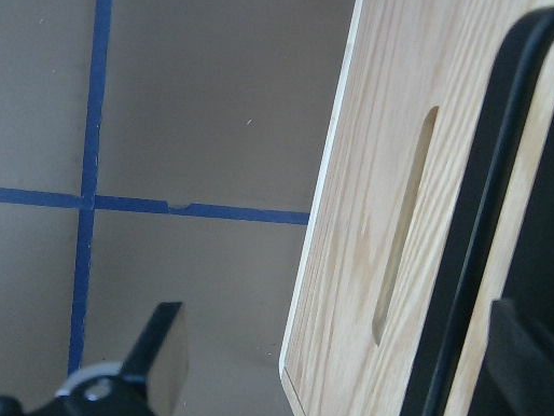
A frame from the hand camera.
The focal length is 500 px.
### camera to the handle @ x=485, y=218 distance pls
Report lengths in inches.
around 5.3 inches

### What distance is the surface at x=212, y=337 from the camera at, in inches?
around 16.0 inches

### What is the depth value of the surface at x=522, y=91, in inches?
around 4.9 inches

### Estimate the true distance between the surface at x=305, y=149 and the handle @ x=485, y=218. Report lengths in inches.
around 10.1 inches

